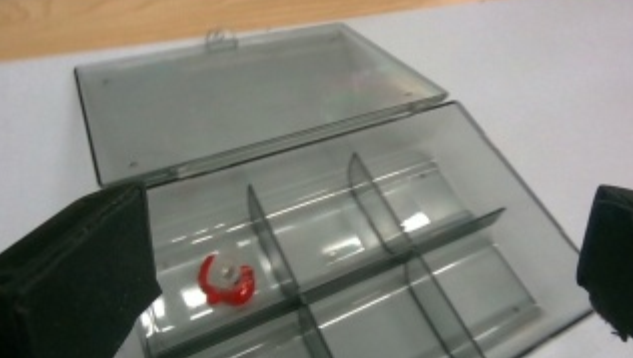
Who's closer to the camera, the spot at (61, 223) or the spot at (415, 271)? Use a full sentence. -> Looking at the spot at (61, 223) and the spot at (415, 271), the camera sits closer to the spot at (61, 223).
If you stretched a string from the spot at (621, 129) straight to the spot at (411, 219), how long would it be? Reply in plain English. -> Straight-line distance, the spot at (621, 129) to the spot at (411, 219): 20 cm.
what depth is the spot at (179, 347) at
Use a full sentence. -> The spot at (179, 347) has a depth from the camera of 19 cm.
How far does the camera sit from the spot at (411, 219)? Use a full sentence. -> From the lens, the spot at (411, 219) is about 24 cm away.
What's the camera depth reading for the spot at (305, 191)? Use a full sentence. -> In camera coordinates, the spot at (305, 191) has a depth of 24 cm.
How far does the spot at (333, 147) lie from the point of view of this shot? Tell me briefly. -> The scene depth at the spot at (333, 147) is 23 cm.
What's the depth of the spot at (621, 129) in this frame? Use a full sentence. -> Looking through the camera, the spot at (621, 129) is about 32 cm away.
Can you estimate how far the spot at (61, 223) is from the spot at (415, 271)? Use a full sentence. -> The 3D distance between the spot at (415, 271) and the spot at (61, 223) comes to 17 cm.
